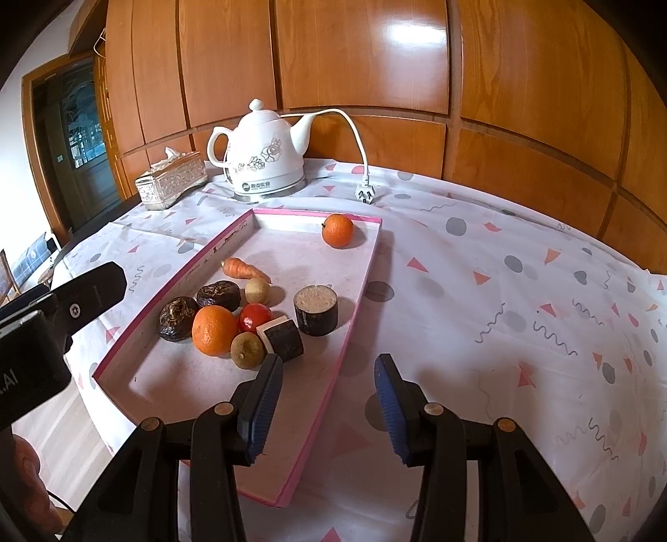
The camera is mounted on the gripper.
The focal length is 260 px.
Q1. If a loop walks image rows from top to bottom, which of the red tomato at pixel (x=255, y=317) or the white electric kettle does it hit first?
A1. the white electric kettle

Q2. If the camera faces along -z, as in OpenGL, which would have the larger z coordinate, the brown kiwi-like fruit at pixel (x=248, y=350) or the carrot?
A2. the brown kiwi-like fruit

